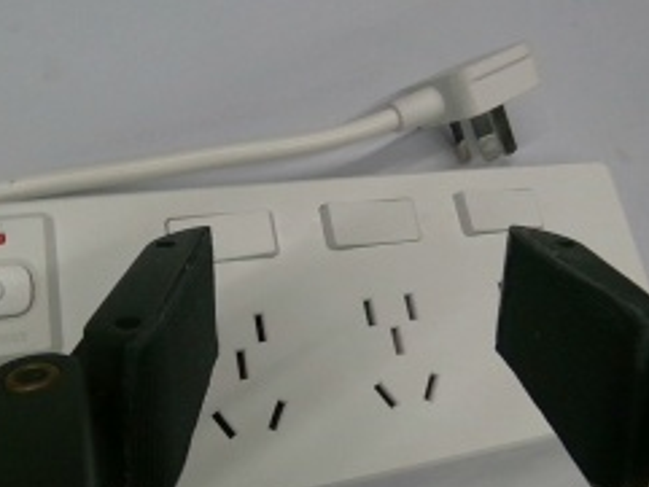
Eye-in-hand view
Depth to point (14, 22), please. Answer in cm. About 19.5 centimeters
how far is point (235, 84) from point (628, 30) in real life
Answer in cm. About 18.1 centimeters
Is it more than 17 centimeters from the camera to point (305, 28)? Yes
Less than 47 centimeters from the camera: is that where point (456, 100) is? Yes
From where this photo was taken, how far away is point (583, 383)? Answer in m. About 0.084 meters
